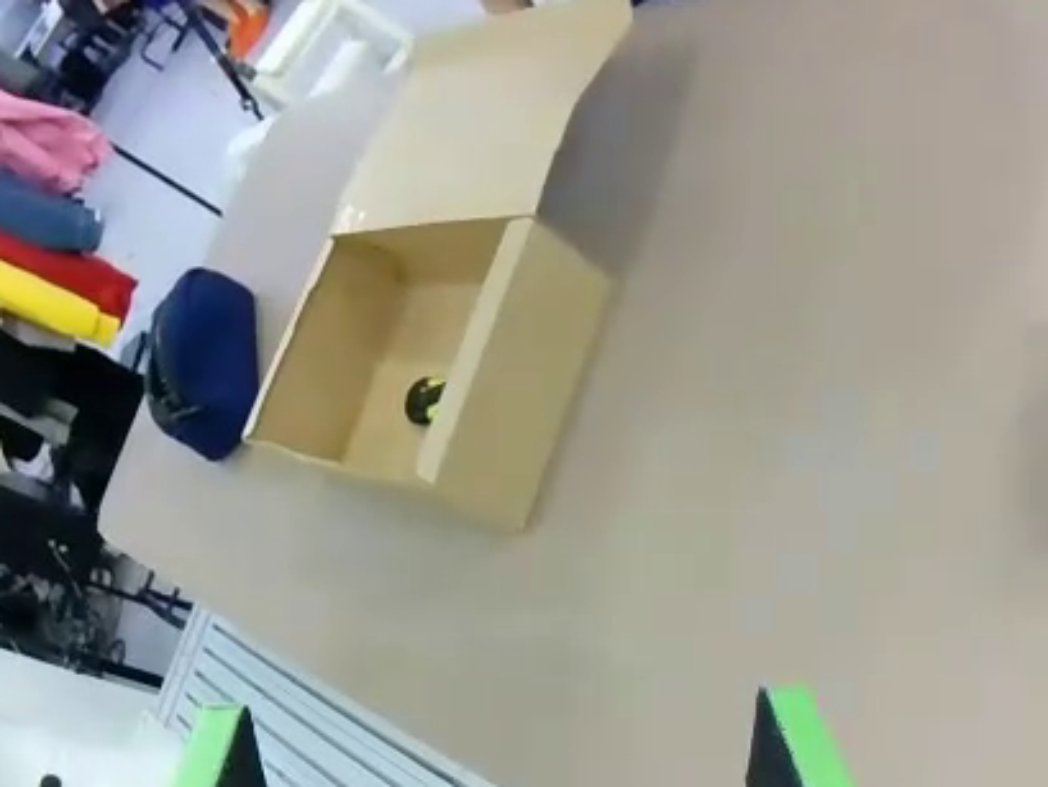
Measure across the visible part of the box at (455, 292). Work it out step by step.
Physical size ≈ 39.5 cm
Endpoints: (383, 484), (566, 2)
Size in the image = √((566 - 383)² + (484 - 2)²) = 516 px
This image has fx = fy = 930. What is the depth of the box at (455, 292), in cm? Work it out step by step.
Depth = focal length × physical size / size in the image = 930 × 39.5 / 516 = 71.2 cm
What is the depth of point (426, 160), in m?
0.677
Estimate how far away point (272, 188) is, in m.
1.072
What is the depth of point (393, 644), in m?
0.636
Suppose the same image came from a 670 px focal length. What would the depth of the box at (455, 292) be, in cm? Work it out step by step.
Depth = focal length × physical size / size in the image = 670 × 39.5 / 516 = 51.3 cm
